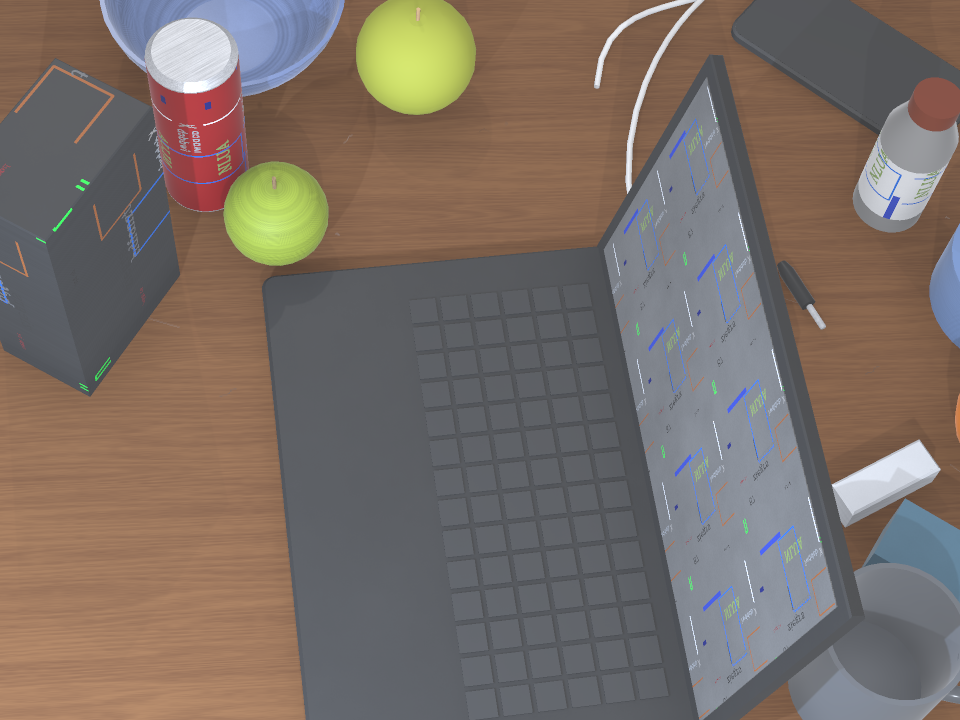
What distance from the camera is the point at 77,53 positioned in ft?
3.86

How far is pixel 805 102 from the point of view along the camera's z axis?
3.923 feet

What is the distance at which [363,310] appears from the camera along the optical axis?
108.7 cm

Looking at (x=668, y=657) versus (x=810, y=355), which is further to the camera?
(x=810, y=355)

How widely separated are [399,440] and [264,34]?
31.2 cm

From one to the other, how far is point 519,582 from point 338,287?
217mm

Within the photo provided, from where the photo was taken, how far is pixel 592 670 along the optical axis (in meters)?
0.99

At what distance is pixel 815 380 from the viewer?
1.10 meters

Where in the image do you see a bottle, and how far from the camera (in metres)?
(909, 157), 1.081 metres

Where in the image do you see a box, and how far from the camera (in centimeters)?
(80, 226), 93.5 centimeters

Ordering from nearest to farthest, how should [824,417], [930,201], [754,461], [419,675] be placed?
[754,461], [419,675], [824,417], [930,201]

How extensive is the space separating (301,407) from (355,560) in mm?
101

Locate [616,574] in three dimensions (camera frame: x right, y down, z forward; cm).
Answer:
(7.8, 12.2, 101.9)

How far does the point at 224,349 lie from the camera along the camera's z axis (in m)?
1.08

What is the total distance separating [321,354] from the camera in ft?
3.52

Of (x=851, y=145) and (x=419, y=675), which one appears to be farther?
(x=851, y=145)

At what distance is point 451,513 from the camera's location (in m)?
1.03

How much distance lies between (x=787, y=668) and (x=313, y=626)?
27.0 cm

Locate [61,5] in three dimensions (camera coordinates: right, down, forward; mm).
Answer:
(-279, -236, 1193)
